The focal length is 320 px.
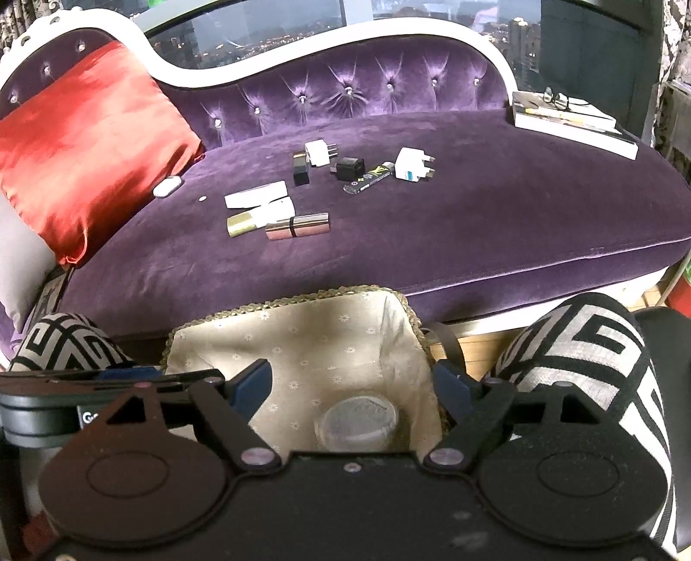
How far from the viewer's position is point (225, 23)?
23.46 inches

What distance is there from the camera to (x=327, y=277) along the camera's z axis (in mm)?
304

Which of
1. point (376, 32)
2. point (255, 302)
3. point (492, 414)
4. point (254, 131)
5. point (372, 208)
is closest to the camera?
point (492, 414)

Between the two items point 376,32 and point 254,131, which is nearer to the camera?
point 376,32

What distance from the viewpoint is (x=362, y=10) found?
562mm

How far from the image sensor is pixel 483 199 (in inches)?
14.04

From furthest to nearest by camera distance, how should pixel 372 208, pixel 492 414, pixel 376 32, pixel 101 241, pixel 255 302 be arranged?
pixel 376 32
pixel 101 241
pixel 372 208
pixel 255 302
pixel 492 414

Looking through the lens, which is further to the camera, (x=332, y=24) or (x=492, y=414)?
(x=332, y=24)

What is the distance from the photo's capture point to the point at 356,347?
0.298m

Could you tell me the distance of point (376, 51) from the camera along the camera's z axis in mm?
530

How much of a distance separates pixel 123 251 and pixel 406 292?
40.4 cm

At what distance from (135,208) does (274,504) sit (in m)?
0.575

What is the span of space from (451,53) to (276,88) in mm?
380

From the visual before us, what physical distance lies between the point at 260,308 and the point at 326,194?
183mm

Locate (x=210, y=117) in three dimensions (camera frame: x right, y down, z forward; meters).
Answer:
(-0.317, -0.373, 0.588)

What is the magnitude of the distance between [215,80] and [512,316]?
71.6 cm

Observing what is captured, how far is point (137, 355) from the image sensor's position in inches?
11.67

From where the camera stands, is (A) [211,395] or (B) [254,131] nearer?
(A) [211,395]

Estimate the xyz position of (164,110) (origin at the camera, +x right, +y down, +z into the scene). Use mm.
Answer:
(-385, -355, 495)

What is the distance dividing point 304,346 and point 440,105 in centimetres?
60.1

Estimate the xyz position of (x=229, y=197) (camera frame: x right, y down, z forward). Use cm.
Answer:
(-16.4, -11.7, 39.0)

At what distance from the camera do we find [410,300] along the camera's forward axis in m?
0.301

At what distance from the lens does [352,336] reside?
29.5cm
